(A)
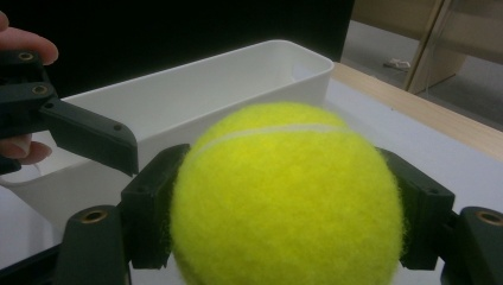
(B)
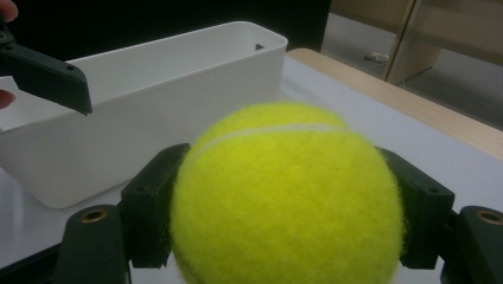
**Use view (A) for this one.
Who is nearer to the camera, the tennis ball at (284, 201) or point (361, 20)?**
the tennis ball at (284, 201)

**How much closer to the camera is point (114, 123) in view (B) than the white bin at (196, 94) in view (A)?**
0.073 m

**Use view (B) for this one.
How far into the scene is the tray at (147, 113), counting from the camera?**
0.222 m

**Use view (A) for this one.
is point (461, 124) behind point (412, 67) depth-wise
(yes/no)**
no

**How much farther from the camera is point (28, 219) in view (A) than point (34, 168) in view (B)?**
0.047 m

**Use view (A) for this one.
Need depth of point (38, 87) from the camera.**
0.105 m

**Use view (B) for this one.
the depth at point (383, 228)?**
0.051 m

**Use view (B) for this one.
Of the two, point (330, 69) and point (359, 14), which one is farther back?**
point (359, 14)

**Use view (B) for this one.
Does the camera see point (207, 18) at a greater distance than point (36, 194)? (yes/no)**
yes

